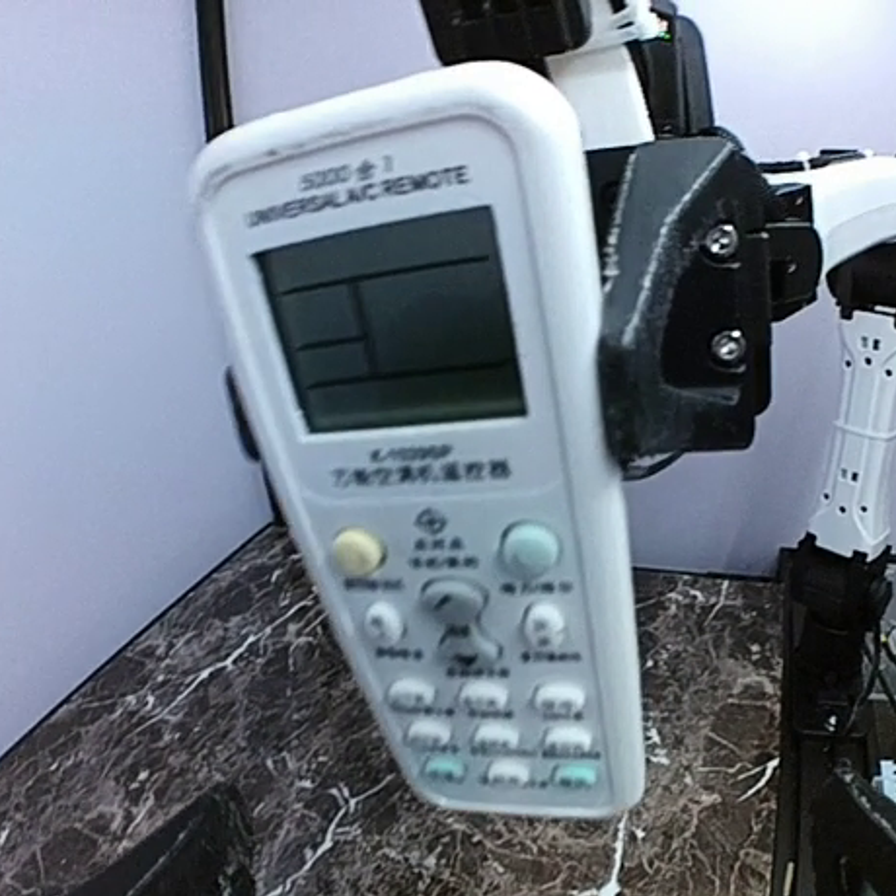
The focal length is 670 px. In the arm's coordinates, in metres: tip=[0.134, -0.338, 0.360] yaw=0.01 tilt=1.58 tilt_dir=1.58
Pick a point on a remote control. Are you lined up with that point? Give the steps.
Remote control: at (400, 232)
Spot straight below the gripper: (535, 824)
Gap right in the image ≈ -0.010 m
Gap up in the image ≈ 0.009 m
Image right, in the arm's axes = (cos(yaw), sin(yaw)) = (cos(0.01), sin(0.01)) = (1.000, 0.010)
Image up, in the arm's axes = (-sin(yaw), cos(yaw)) = (-0.010, 1.000)
Move = gap right × image right + gap up × image up = -0.010 × (1.000, 0.010) + 0.009 × (-0.010, 1.000) = (-0.010, 0.009) m
Goal = tip + move = (0.134, -0.338) + (-0.010, 0.009) = (0.124, -0.329) m
Length of the move = √((-0.010)² + 0.009²) = 0.013 m
Lined up (within 0.02 m)? 0.013 < 0.02, so yes
